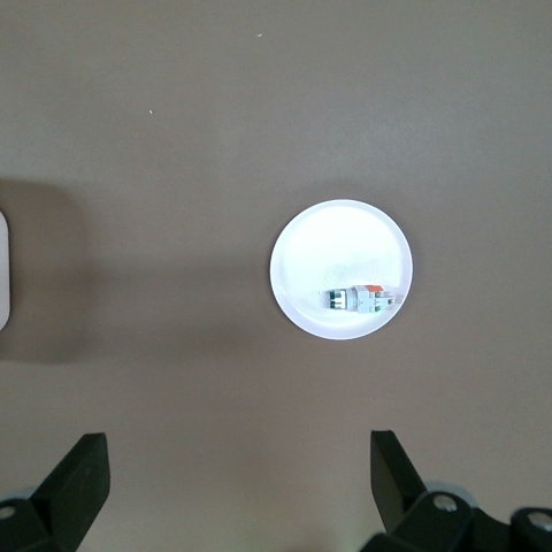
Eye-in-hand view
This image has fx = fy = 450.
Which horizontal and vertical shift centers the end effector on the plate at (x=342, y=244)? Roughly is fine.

Jog 11 centimetres to the right and 5 centimetres up.

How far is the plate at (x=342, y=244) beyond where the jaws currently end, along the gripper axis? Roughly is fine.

43 centimetres forward.

